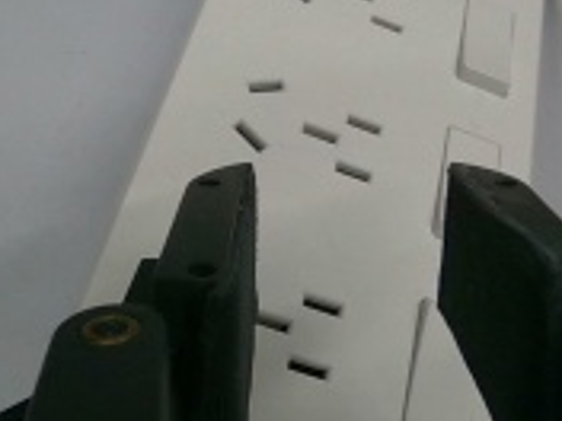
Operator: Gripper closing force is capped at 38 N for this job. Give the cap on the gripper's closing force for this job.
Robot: 38 N
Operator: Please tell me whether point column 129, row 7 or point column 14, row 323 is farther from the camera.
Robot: Point column 129, row 7
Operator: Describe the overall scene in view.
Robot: A white panel with groups of slots and rectangular switches, which looks like a power strip, lies on a plain grey surface. The two dark jaws of a gripper reach in from the bottom of the view, one on each side.
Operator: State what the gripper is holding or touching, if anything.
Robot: The gripper doesn't appear to be holding anything; its jaws are open with a gap between them.
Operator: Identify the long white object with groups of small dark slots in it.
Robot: It looks like a power strip with several sockets.
